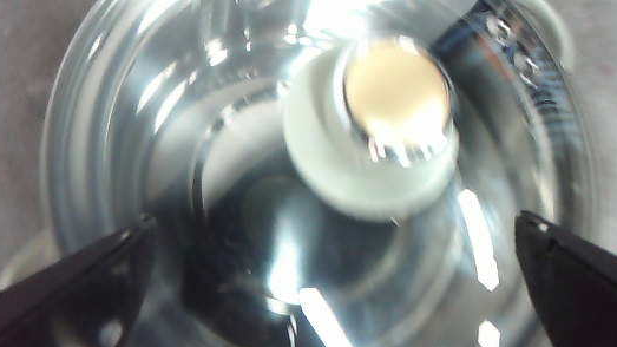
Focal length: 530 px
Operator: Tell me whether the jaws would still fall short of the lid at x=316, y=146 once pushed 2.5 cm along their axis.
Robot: Yes
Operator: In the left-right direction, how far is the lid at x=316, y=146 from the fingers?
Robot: 0.7 cm left
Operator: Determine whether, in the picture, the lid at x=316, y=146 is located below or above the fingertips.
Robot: Above
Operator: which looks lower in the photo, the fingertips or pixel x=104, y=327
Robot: Pixel x=104, y=327
